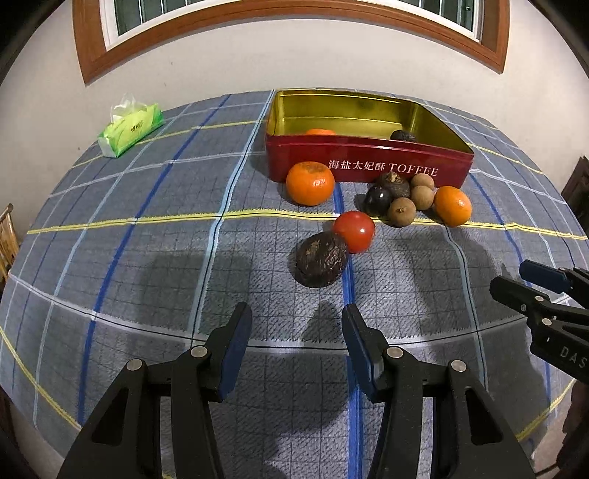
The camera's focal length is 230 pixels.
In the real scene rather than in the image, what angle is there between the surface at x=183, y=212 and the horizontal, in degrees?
0 degrees

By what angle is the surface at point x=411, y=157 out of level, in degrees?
89 degrees

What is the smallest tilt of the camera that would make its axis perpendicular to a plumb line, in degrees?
52 degrees

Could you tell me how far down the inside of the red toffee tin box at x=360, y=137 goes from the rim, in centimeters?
4.9 cm

